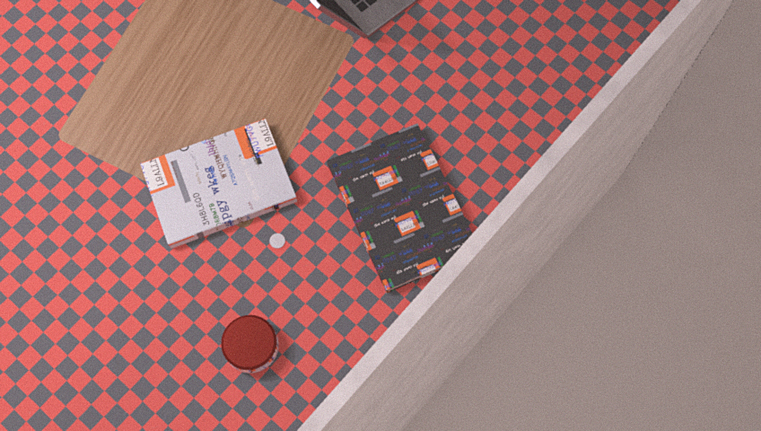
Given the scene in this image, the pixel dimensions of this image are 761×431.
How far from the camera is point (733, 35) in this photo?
8.406 ft

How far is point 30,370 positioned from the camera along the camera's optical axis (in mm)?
1513

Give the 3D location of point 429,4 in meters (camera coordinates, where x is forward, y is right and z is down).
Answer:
(1.715, 0.085, -0.367)

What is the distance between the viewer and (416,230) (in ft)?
5.124

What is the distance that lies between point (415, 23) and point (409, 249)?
414 mm

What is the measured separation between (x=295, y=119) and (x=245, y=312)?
1.102ft

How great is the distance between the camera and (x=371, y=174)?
1.592m

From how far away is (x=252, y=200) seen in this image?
5.165 ft

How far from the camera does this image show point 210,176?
5.210ft

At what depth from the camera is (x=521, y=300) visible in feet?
7.670

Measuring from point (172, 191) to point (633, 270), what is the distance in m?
1.234

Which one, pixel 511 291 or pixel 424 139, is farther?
pixel 511 291

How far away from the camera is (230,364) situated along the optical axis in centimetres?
149.4

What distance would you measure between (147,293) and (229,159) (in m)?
0.250

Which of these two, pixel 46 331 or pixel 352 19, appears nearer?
pixel 46 331

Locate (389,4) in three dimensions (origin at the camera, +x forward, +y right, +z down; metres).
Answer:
(1.702, 0.016, -0.365)

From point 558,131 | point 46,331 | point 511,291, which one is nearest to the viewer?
point 46,331
